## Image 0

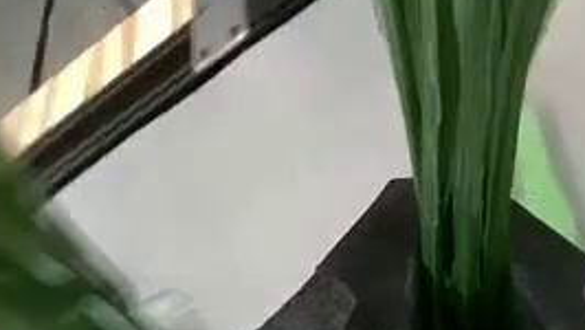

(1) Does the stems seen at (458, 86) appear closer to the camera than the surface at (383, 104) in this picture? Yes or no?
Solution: Yes
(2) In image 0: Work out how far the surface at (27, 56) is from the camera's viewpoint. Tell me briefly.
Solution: Close to 3566 millimetres.
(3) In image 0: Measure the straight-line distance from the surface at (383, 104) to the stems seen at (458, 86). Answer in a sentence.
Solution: I get 338 millimetres.
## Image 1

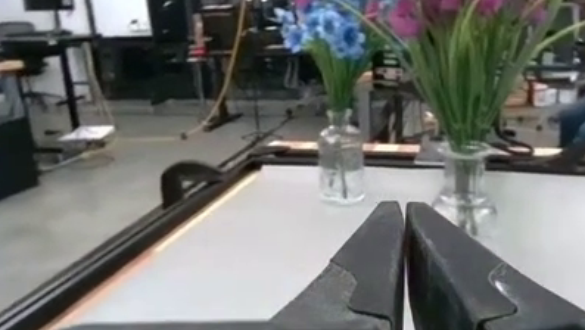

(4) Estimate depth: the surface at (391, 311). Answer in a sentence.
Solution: I'd say 61 millimetres.
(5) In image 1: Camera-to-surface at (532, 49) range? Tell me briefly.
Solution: Looks like 360 millimetres.
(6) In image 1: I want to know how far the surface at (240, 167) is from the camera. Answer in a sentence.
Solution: The surface at (240, 167) sits about 824 millimetres away.
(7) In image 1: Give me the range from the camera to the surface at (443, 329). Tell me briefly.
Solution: 72 millimetres from the camera.
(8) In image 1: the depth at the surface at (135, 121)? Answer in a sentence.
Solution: That's 5486 millimetres.
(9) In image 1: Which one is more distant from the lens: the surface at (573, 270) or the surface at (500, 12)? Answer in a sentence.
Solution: That would be the surface at (573, 270).
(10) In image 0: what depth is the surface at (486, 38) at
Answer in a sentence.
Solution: I'd say 70 millimetres.
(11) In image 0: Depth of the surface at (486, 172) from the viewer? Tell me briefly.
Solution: 76 millimetres from the camera.
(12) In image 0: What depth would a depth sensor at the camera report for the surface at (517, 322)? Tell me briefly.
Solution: Somewhere near 70 millimetres.
